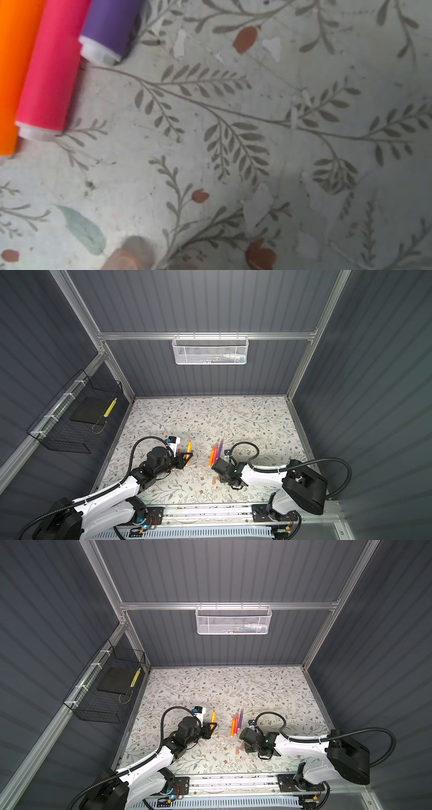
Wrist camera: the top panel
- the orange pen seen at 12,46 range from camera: 0.089 m
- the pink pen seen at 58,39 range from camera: 0.088 m
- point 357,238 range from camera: 0.092 m
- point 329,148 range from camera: 0.094 m
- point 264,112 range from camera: 0.096 m
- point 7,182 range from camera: 0.101 m
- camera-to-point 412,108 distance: 0.093 m
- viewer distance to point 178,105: 0.098 m
